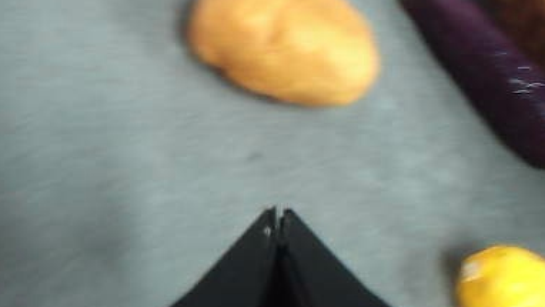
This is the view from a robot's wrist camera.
| hand-frame displacement to the corn at (537,303) | 11.8 centimeters to the right / 11.8 centimeters down / 13.0 centimeters forward |
| the purple vegetable at (497,69) side relative to gripper (left/right) | Right |
| remaining fingertip advance to the purple vegetable at (497,69) | 24.7 centimeters |
| depth to the potato at (286,33) | 28.7 centimeters |
| the potato at (286,33) sideways distance from gripper | 0.4 centimeters to the right |
